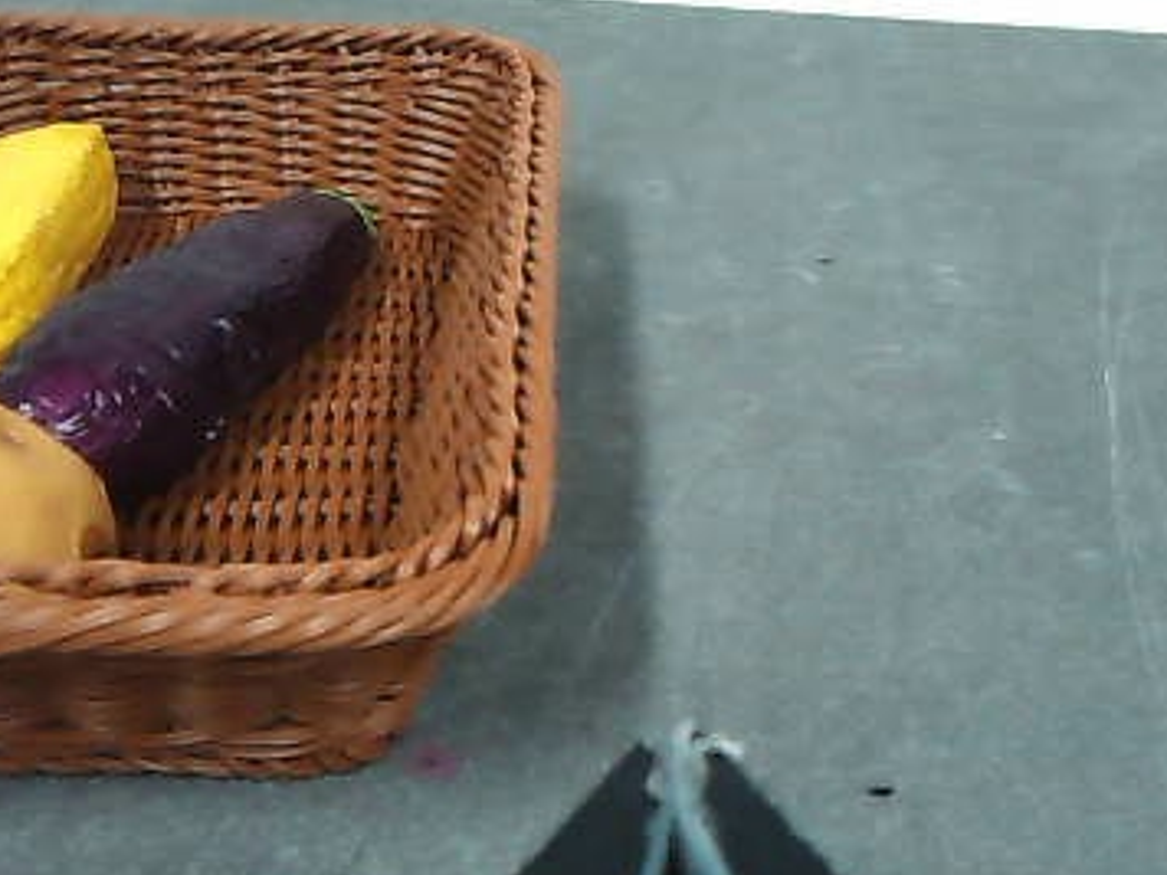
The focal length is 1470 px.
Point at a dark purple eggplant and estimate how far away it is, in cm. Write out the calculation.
Location: (145, 362)
Edge pixels: (135, 262), (264, 388)
Size in the image = √((264 - 135)² + (388 - 262)²) = 180 px
True size ≈ 4.1 cm
Depth = focal length × true size / size in the image = 1470 × 4.1 / 180 = 33.5 cm
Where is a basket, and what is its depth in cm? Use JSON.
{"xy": [267, 624], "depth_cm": 23.0}
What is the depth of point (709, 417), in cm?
40.5
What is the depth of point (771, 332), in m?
0.448
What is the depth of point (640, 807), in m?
0.111
